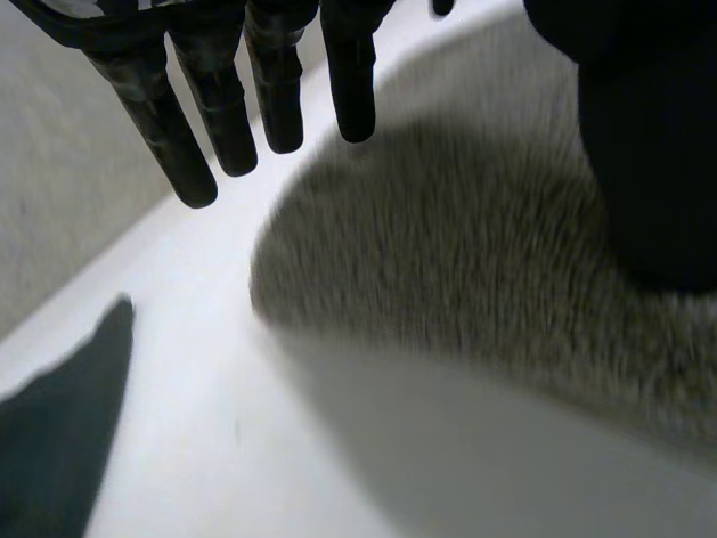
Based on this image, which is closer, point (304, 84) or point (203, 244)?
point (203, 244)

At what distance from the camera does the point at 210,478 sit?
18.1 cm

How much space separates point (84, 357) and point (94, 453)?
0.351 ft

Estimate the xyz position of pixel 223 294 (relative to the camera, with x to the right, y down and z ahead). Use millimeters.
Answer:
(-85, 16, 283)

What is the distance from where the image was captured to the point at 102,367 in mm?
292

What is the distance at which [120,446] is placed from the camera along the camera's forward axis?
22.7 centimetres

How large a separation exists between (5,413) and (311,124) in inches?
13.80

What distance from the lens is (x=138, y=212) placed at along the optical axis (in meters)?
0.62

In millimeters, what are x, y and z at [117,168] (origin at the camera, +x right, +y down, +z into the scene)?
(-320, -134, 591)

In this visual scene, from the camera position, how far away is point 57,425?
258 mm

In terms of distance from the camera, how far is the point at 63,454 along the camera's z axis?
0.24 m

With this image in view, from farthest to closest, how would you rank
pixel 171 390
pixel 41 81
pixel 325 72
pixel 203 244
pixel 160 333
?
1. pixel 325 72
2. pixel 41 81
3. pixel 203 244
4. pixel 160 333
5. pixel 171 390

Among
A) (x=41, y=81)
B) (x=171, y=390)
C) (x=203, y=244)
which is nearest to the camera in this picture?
(x=171, y=390)

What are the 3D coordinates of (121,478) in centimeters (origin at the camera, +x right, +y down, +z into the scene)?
(-11.2, 9.9, 20.8)

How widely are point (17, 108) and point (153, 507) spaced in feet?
1.79

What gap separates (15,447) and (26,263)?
40.1 cm

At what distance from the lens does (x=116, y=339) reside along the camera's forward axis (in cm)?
31.0

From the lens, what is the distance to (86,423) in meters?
0.25

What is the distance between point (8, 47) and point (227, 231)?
1.286 feet

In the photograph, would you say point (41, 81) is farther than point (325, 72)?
No

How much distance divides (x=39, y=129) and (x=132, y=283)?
28.8cm

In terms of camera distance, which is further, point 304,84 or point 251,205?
point 304,84

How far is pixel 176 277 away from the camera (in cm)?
35.3
